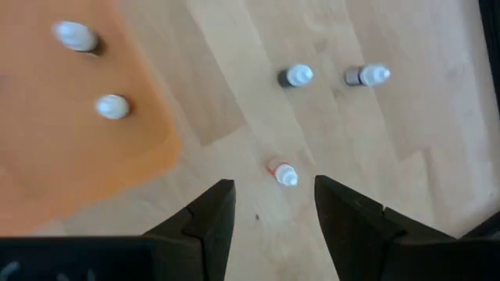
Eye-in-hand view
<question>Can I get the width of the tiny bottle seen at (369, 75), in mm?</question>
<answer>About 19 mm.</answer>
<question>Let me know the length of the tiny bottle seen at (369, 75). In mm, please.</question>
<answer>Somewhere around 42 mm.</answer>
